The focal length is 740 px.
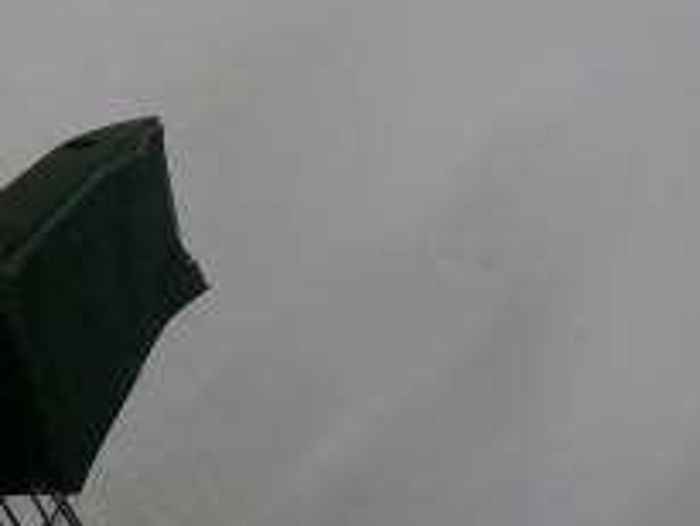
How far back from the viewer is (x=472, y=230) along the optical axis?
0.194 m

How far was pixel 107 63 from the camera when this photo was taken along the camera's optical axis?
0.221m

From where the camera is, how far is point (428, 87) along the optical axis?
8.32 inches

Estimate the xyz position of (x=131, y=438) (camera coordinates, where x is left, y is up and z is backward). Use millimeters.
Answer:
(51, -41, -181)

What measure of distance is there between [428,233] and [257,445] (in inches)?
2.67

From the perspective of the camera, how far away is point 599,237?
0.628 feet

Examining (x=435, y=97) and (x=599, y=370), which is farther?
(x=435, y=97)

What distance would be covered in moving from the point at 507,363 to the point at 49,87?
15.0 cm

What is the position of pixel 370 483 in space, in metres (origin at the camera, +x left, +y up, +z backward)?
(-0.005, -0.051, -0.174)

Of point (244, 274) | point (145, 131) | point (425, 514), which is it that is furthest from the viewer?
point (244, 274)

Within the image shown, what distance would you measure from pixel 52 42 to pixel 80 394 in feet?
0.562

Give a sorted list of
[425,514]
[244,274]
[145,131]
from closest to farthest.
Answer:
[145,131] → [425,514] → [244,274]

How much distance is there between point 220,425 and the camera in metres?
0.181

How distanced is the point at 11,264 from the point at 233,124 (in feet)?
0.471

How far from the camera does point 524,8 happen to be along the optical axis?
219 millimetres

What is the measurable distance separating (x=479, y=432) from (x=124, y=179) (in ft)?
0.372

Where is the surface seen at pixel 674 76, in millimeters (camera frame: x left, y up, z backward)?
(-95, 55, -207)

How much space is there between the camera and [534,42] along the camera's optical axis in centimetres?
21.5

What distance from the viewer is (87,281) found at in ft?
0.278

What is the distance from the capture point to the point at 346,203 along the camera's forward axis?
0.655 ft

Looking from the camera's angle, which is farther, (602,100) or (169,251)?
(602,100)

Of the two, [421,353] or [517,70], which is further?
[517,70]

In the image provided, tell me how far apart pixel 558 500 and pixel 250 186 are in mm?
112
